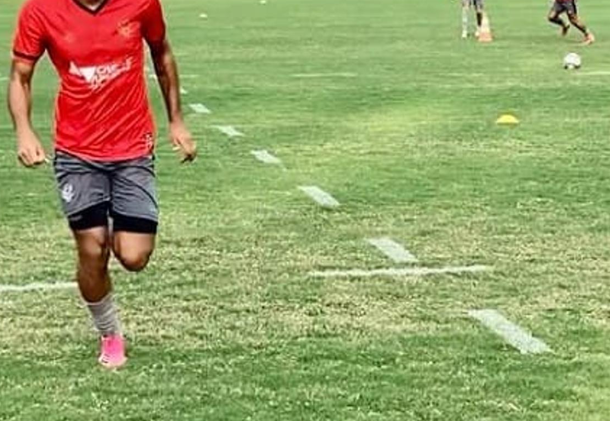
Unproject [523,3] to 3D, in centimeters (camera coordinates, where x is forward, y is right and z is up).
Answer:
(4166, 614, 582)

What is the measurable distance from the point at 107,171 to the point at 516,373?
1.91m

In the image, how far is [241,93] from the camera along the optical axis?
17.7 meters

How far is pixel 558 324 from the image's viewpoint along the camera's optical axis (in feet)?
22.6

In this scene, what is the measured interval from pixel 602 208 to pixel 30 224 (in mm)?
3769

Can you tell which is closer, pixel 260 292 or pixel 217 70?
pixel 260 292

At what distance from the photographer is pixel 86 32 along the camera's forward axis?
240 inches

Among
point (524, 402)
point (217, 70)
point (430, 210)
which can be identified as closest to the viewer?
point (524, 402)

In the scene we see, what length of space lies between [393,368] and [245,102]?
424 inches

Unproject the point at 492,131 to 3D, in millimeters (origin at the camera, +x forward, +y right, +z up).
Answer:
(14084, 1790, 754)

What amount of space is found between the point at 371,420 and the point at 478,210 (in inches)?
179

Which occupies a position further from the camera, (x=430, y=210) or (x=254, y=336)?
(x=430, y=210)

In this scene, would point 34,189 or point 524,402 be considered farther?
point 34,189

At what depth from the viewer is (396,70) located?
2063 cm

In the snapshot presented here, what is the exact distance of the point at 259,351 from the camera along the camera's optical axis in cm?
650

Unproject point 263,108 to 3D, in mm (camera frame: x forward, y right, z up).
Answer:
(16150, -453, 1102)

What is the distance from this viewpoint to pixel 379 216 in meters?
9.66

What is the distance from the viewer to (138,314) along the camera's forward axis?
7172 millimetres

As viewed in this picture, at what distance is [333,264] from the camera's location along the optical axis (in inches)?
324

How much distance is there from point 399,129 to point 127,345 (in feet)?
26.0

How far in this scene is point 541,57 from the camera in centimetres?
2297

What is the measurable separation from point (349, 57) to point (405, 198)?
12591 mm

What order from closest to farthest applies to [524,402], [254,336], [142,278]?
[524,402], [254,336], [142,278]
